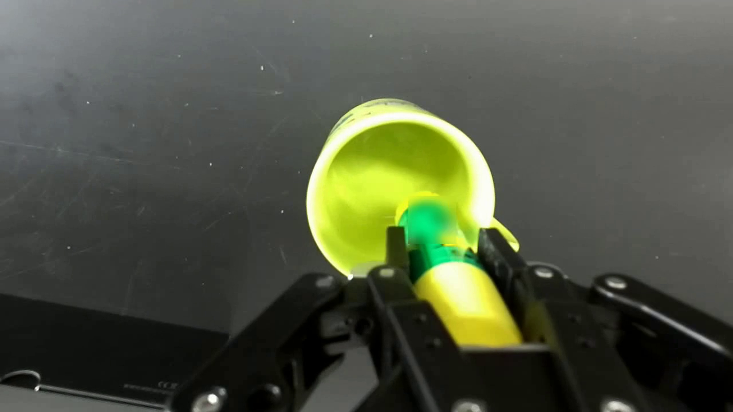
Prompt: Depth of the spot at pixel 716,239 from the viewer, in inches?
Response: 12.5 in.

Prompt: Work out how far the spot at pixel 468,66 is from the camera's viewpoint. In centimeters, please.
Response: It's roughly 26.8 cm from the lens.

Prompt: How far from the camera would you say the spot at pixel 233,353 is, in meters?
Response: I'd say 0.092 m.

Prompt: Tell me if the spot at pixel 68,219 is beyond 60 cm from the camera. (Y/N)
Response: N

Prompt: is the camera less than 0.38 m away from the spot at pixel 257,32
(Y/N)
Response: Y

